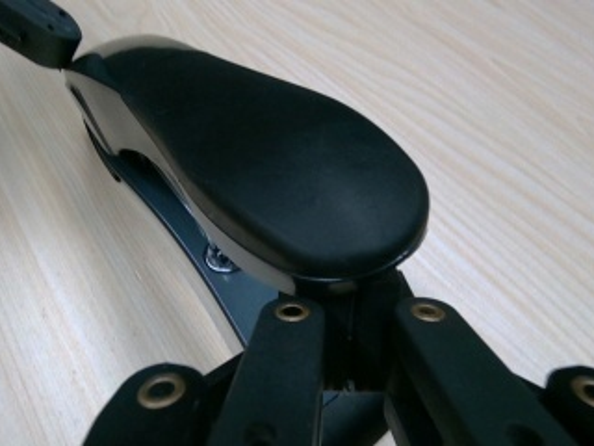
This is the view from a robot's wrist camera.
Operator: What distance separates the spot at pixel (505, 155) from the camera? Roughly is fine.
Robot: 0.25 meters
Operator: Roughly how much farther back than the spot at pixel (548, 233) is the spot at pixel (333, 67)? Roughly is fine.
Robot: 0.06 meters
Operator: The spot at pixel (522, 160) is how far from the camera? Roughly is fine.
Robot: 0.25 meters
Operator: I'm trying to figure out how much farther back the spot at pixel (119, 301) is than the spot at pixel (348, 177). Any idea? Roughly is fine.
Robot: 0.12 meters
